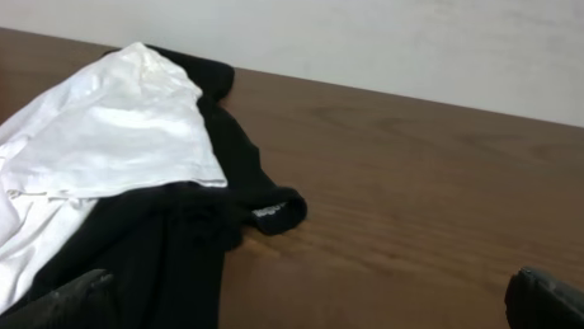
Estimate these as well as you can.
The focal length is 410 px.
The z-distance from the camera to the white cloth at (107, 137) is 14.6 inches.
From the fingertips, the distance to the black cloth at (158, 233) comes to 9.0 inches.
The side of the gripper that the white cloth at (107, 137) is on is the left.
